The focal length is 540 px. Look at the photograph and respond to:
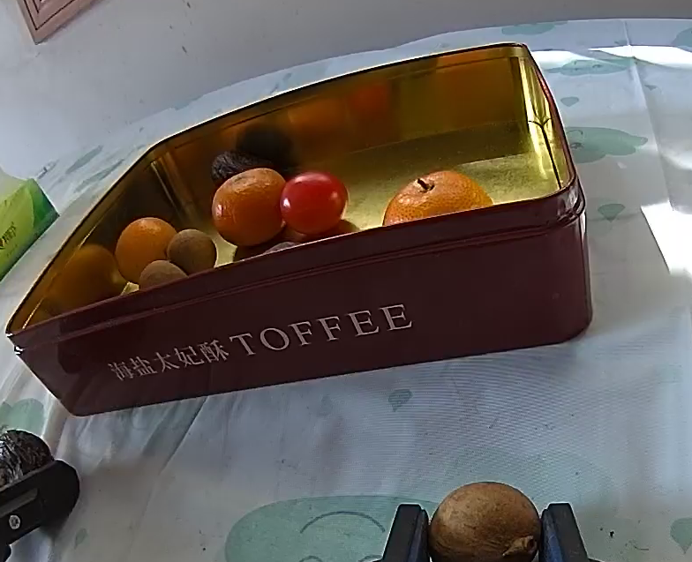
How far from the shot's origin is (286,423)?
6.83 inches

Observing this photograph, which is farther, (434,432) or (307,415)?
(307,415)

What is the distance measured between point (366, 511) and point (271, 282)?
0.07 m

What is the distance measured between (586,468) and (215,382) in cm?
13.1

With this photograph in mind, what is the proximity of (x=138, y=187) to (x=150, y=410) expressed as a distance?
0.16m

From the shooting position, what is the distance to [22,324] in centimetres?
22.0

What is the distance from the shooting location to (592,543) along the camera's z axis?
0.10 meters

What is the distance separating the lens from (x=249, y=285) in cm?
16.3

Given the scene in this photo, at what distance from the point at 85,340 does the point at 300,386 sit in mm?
87

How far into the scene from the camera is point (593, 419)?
0.432 ft

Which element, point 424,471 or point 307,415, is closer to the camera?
point 424,471

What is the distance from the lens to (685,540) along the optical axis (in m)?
0.10

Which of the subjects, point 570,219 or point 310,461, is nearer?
point 570,219

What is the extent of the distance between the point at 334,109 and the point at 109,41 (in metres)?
0.71

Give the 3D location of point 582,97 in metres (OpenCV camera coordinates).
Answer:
(0.136, -0.118, 0.299)

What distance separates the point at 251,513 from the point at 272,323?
0.191ft

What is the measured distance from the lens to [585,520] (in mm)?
111

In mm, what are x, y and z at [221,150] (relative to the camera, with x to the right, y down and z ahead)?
(-80, -82, 329)

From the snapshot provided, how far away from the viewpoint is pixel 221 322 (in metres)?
0.17

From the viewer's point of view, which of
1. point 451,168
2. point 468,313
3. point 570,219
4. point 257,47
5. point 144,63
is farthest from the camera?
point 144,63

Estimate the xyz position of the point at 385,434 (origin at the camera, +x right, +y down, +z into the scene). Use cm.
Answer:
(1.1, 4.5, 15.5)

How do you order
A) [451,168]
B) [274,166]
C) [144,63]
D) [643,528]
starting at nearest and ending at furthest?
[643,528] < [451,168] < [274,166] < [144,63]

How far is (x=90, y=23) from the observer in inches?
31.05
